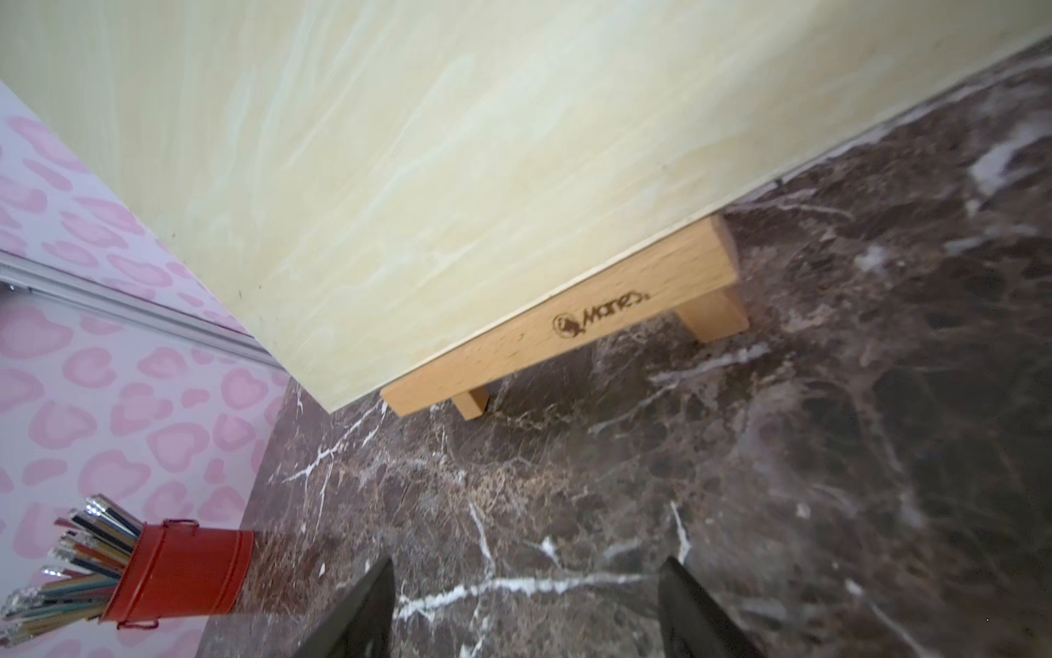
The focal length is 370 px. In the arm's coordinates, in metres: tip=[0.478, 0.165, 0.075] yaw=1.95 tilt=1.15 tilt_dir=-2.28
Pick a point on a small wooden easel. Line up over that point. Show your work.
Small wooden easel: at (681, 277)
Where the gripper would land: (671, 542)
Error right in the image ≈ 0.039 m
Error up in the image ≈ 0.066 m
Image right, in the arm's axes = (cos(yaw), sin(yaw)) = (cos(1.95), sin(1.95)) = (-0.370, 0.929)
Image up, in the arm's axes = (-sin(yaw), cos(yaw)) = (-0.929, -0.370)
Move = error right * image right + error up * image up = 0.039 * (-0.370, 0.929) + 0.066 * (-0.929, -0.370) = (-0.076, 0.012) m
Target = tip + move = (0.478, 0.165) + (-0.076, 0.012) = (0.402, 0.177) m
Distance to move = sqrt((-0.076)^2 + 0.012^2) = 0.077 m
Lined up before the move (within 0.02 m)? 0.077 >= 0.02, so no
